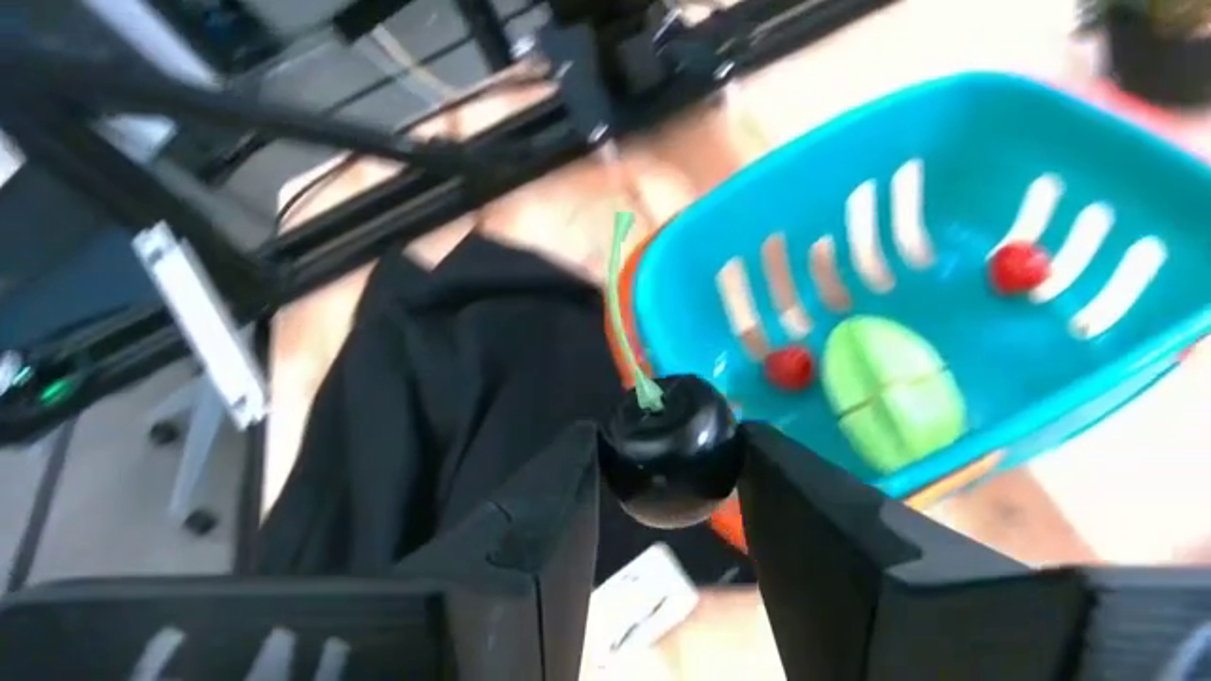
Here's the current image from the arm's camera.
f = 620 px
Prompt: the dark cherry at (674, 447) how wide
I need it in cm. Reply in plain English.
Response: For the dark cherry at (674, 447), the width is 2.3 centimetres.

Prompt: How far does the camera sit from the black cloth at (473, 367), in cm? Reply in plain English.
Response: From where the picture was taken, the black cloth at (473, 367) is about 36.4 centimetres away.

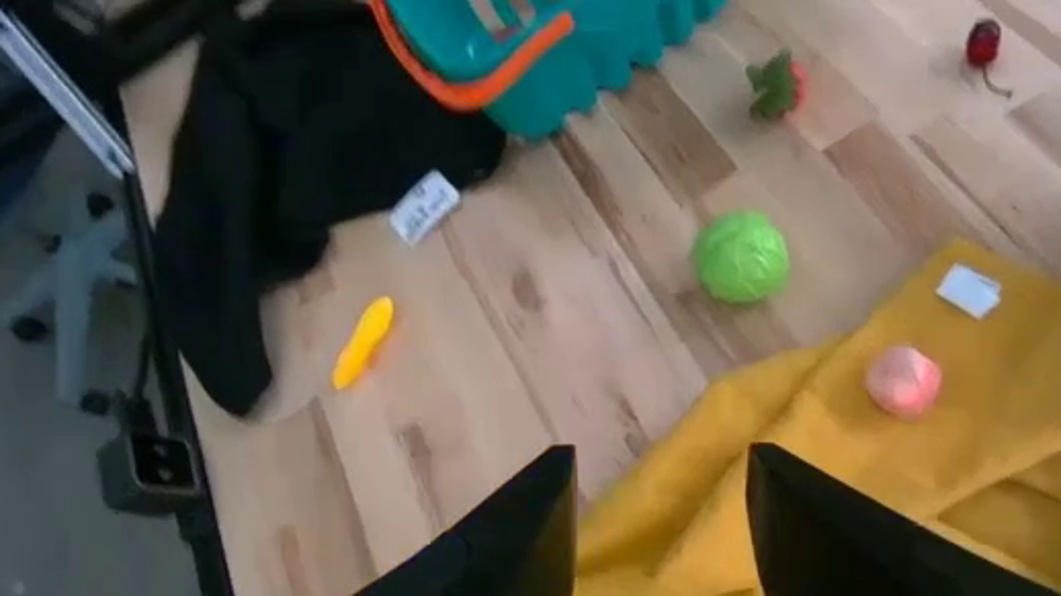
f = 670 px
Prompt: the pink toy at (902, 373) how wide
I need it in cm. Reply in plain English.
Response: For the pink toy at (902, 373), the width is 3.1 centimetres.

Prompt: How far does the camera sit from the pink toy at (902, 373), in cm? Reply in plain English.
Response: From where the picture was taken, the pink toy at (902, 373) is about 30.6 centimetres away.

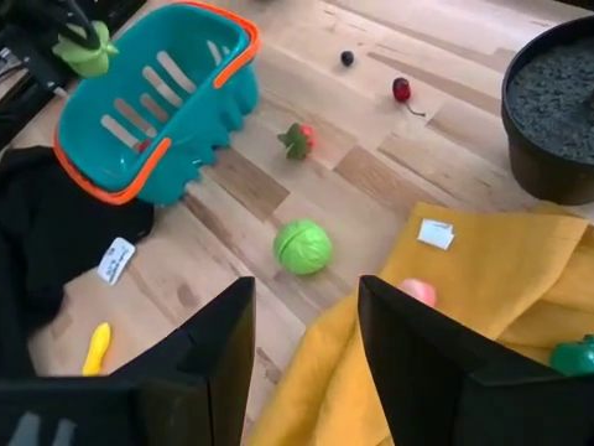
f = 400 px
Prompt: How far does the camera sit from the dark berry at (347, 56), in cm? Reply in plain English.
Response: From where the picture was taken, the dark berry at (347, 56) is about 45.8 centimetres away.

